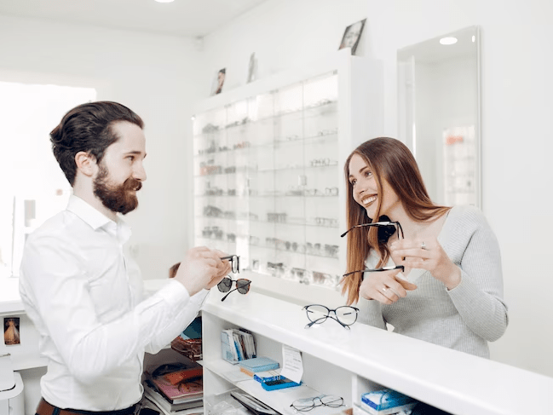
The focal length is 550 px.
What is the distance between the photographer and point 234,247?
5.16m

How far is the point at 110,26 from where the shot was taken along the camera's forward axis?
18.4 ft

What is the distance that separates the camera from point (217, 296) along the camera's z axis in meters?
2.26

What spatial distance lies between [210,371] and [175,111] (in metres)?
4.38

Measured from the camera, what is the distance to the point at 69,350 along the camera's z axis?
4.20 ft

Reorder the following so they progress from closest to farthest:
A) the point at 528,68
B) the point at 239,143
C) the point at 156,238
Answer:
1. the point at 528,68
2. the point at 239,143
3. the point at 156,238

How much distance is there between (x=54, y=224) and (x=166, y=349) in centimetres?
126

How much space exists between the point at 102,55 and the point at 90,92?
1.31 feet

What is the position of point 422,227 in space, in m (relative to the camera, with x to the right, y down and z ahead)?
(0.49, 0.07, 1.86)

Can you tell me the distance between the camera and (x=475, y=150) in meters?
3.06

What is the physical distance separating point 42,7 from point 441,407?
505 cm

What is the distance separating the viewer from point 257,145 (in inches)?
187

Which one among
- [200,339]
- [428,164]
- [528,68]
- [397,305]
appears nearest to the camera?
[397,305]

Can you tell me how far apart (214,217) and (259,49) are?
1.67 m

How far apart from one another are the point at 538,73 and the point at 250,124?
2.59m

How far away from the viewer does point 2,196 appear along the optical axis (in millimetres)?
5324

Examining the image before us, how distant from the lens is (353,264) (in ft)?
6.32

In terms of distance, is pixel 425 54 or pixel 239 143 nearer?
pixel 425 54

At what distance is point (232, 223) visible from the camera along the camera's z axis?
5213 mm

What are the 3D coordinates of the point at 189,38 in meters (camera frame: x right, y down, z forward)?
(-0.96, -1.86, 6.11)

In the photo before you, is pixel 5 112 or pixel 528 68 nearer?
pixel 528 68

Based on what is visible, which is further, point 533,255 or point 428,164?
point 428,164

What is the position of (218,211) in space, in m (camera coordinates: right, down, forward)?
(-0.57, 0.04, 5.41)
